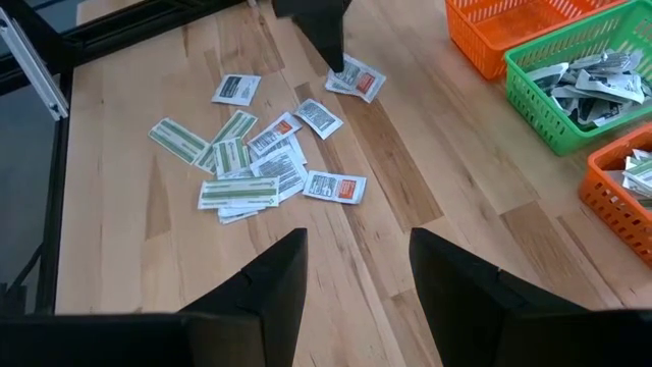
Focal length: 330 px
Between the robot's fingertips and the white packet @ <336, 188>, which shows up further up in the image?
the white packet @ <336, 188>
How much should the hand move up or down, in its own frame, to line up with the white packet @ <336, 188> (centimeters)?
down: 7.0
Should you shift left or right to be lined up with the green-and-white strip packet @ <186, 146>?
left
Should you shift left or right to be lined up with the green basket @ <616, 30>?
right
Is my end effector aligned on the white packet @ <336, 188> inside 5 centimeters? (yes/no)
no
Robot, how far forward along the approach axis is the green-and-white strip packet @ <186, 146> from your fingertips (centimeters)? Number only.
30.1
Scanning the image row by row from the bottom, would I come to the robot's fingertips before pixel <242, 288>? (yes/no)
no
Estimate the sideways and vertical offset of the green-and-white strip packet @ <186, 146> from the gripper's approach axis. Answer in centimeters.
left: 19.1, down: 4.4
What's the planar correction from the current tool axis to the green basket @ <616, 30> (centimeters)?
right: 28.6, up: 8.6
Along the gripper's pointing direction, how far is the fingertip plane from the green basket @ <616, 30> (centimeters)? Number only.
28.0
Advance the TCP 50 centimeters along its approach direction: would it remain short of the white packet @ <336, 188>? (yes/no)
no
